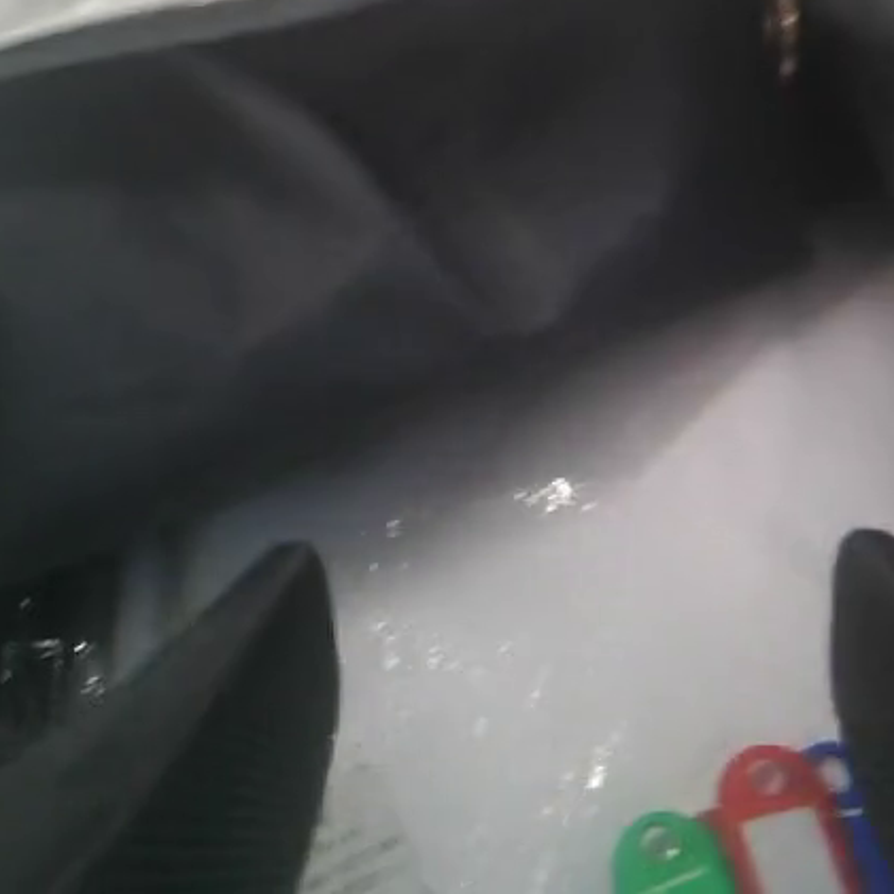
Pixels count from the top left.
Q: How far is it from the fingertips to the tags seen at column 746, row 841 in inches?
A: about 4.5 inches
